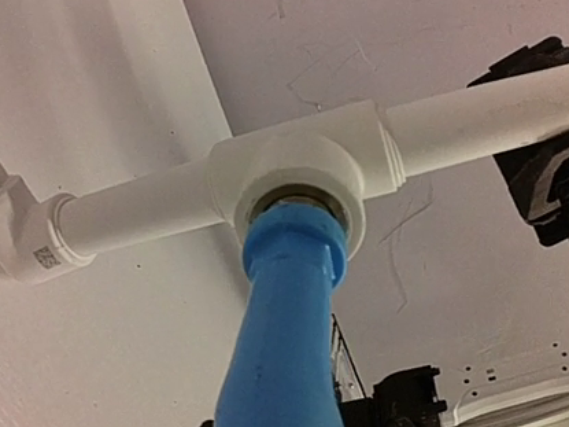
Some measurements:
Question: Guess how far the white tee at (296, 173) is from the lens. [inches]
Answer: approximately 5.0 inches

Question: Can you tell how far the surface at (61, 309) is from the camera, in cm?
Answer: approximately 23.3 centimeters

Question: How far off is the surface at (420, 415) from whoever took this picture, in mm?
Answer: approximately 476 millimeters

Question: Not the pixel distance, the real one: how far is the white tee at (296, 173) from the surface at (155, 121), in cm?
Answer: approximately 30.1 centimeters

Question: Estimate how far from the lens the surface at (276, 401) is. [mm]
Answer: approximately 73 millimeters

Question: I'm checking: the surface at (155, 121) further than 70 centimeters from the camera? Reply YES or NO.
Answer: NO

